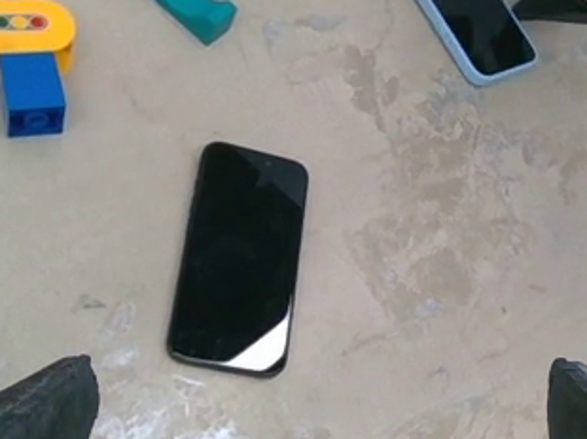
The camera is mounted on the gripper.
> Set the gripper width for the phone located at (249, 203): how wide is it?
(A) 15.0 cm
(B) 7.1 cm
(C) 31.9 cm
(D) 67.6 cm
(B)
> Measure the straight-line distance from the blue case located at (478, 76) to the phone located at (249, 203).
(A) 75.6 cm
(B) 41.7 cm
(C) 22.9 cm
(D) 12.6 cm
(C)
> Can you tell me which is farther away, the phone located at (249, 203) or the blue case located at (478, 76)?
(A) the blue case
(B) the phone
(A)
